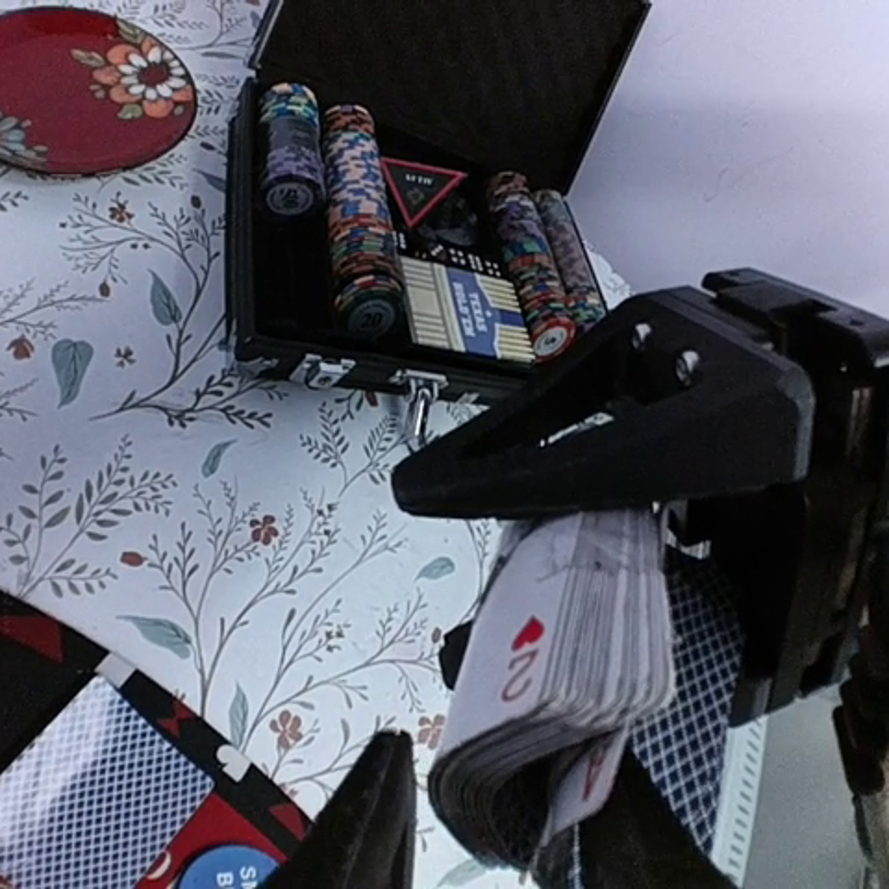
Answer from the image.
The side of the gripper that the dark-red plate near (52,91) is on is the left.
For the fingertips to be even with the dark-red plate, the arm must advance 25.3 cm.
Seen from the hand camera, aiming at the dark-red plate calls for a shift up.
